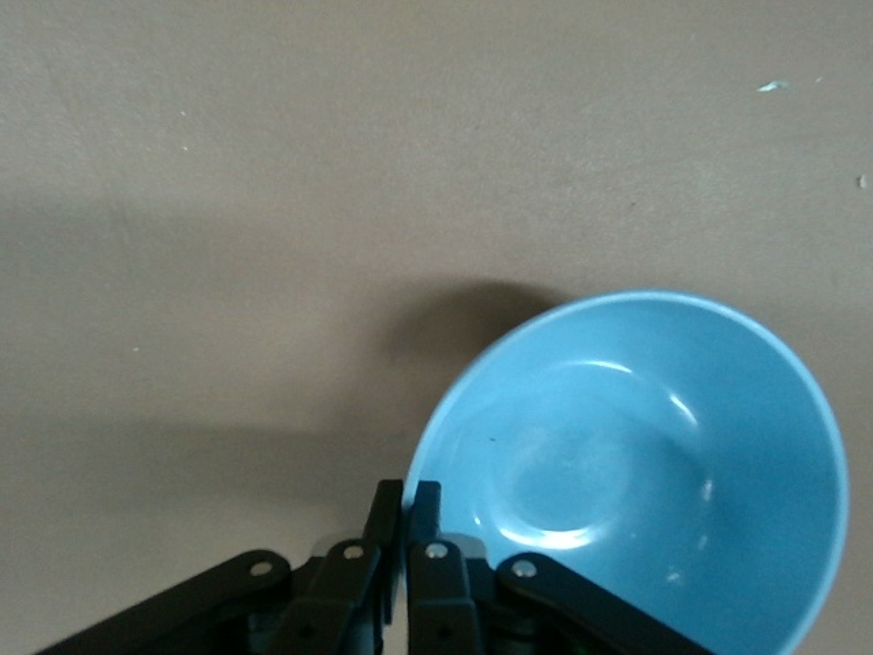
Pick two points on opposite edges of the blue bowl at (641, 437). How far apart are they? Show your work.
Real size ≈ 12.4 cm
Edge pixels: (462, 377), (845, 528)
Size in pixels = √((845 - 462)² + (528 - 377)²) = 412 px
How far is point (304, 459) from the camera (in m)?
0.190
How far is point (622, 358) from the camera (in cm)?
17.8
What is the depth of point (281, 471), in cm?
18.9
